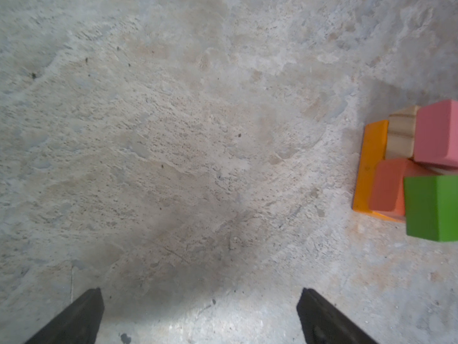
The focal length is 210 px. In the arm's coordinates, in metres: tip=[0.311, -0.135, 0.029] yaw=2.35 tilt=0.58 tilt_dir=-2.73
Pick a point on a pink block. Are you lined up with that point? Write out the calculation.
Pink block: pixel (450, 142)
Going straight down, the gripper lands at: (189, 280)
Offset right in the picture ≈ 0.124 m
Offset up in the picture ≈ 0.069 m
Picture right, in the arm's axes = (cos(yaw), sin(yaw)) = (cos(2.35), sin(2.35)) = (-0.703, 0.711)
Picture up, in the arm's axes = (-sin(yaw), cos(yaw)) = (-0.711, -0.703)
Move = offset right · picture right + offset up · picture up = 0.124 · (-0.703, 0.711) + 0.069 · (-0.711, -0.703) = (-0.136, 0.040) m
Target = tip + move = (0.311, -0.135) + (-0.136, 0.040) = (0.175, -0.095) m
Length of the move = √((-0.136)² + 0.040²) = 0.142 m
Lined up (within 0.02 m)? 0.142 ≥ 0.02, so no
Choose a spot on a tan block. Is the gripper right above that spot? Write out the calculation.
Tan block: pixel (402, 120)
Going straight down, the gripper lands at: (189, 280)
Offset right in the picture ≈ 0.126 m
Offset up in the picture ≈ 0.086 m
Picture right, in the arm's axes = (cos(yaw), sin(yaw)) = (cos(2.35), sin(2.35)) = (-0.703, 0.711)
Picture up, in the arm's axes = (-sin(yaw), cos(yaw)) = (-0.711, -0.703)
Move = offset right · picture right + offset up · picture up = 0.126 · (-0.703, 0.711) + 0.086 · (-0.711, -0.703) = (-0.150, 0.029) m
Target = tip + move = (0.311, -0.135) + (-0.150, 0.029) = (0.161, -0.106) m
Length of the move = √((-0.150)² + 0.029²) = 0.153 m
Lined up (within 0.02 m)? 0.153 ≥ 0.02, so no
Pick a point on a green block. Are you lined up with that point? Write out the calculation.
Green block: pixel (443, 209)
Going straight down, the gripper lands at: (189, 280)
Offset right in the picture ≈ 0.121 m
Offset up in the picture ≈ 0.038 m
Picture right, in the arm's axes = (cos(yaw), sin(yaw)) = (cos(2.35), sin(2.35)) = (-0.703, 0.711)
Picture up, in the arm's axes = (-sin(yaw), cos(yaw)) = (-0.711, -0.703)
Move = offset right · picture right + offset up · picture up = 0.121 · (-0.703, 0.711) + 0.038 · (-0.711, -0.703) = (-0.112, 0.059) m
Target = tip + move = (0.311, -0.135) + (-0.112, 0.059) = (0.199, -0.076) m
Length of the move = √((-0.112)² + 0.059²) = 0.127 m
Lined up (within 0.02 m)? 0.127 ≥ 0.02, so no
